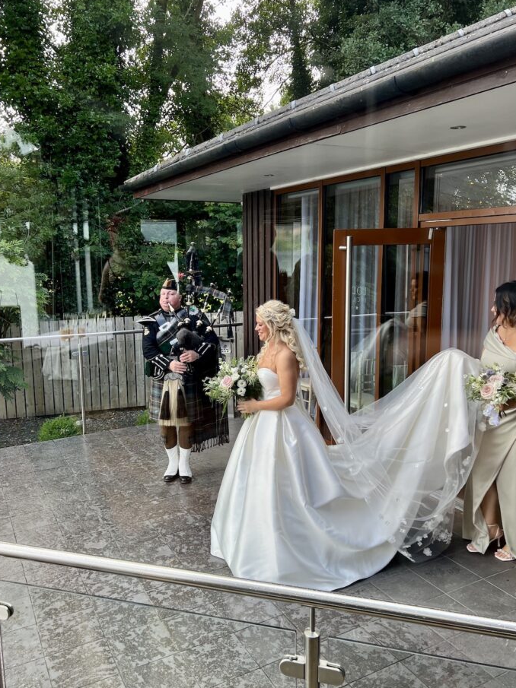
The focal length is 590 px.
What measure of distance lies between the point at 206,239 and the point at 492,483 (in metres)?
7.96

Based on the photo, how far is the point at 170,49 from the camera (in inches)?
477

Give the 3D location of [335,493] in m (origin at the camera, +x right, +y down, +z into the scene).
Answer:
(0.44, 0.86, 3.36)

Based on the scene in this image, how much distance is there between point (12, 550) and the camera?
1623 mm

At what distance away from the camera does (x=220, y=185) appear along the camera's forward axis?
6.53 m

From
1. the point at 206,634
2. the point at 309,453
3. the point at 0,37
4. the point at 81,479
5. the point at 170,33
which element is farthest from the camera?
the point at 170,33

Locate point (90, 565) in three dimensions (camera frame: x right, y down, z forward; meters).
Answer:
(-0.44, 0.58, 1.53)

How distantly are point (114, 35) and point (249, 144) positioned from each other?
841cm

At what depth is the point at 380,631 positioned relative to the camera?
4.98 ft

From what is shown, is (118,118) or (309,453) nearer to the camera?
(309,453)

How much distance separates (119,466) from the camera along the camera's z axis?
5391 millimetres

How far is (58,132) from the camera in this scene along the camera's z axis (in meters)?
10.1

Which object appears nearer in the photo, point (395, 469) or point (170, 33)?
point (395, 469)

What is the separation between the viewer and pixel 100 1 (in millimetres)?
11071

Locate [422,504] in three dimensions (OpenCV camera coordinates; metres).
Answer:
(0.97, 0.95, 3.46)

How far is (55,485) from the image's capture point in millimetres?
4942

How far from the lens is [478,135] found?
12.7ft

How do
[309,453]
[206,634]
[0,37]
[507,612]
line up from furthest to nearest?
[0,37]
[309,453]
[507,612]
[206,634]

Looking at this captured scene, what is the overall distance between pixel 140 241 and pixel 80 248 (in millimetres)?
1050

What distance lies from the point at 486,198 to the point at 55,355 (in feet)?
17.2

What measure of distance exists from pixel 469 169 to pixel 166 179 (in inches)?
131

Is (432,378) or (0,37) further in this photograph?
(0,37)

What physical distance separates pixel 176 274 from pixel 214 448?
5479mm
